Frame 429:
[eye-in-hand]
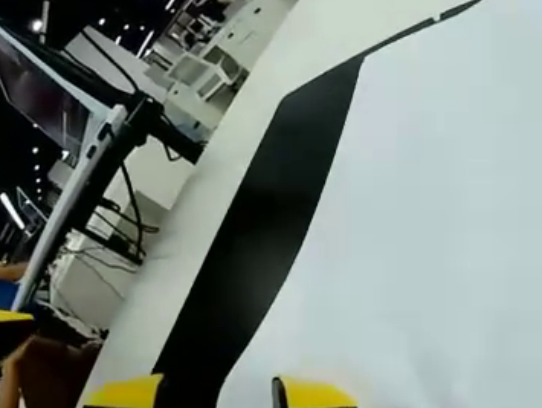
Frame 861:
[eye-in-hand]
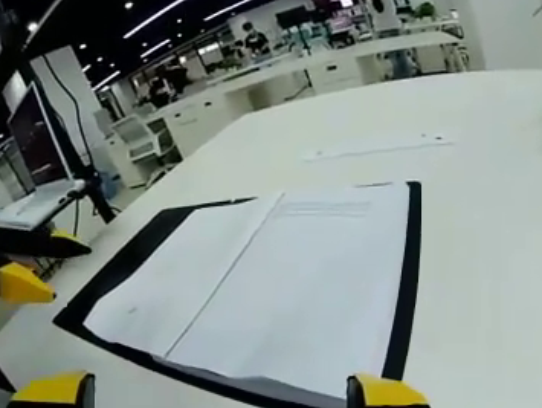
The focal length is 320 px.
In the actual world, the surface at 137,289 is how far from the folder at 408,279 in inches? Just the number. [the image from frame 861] 13.2
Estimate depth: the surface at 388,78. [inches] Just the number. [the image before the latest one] 7.7
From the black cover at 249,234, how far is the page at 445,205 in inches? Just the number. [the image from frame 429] 5.4
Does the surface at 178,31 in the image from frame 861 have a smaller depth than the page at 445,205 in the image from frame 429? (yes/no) No.
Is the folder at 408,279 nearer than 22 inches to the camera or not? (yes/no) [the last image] Yes.
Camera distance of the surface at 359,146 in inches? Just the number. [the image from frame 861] 23.0
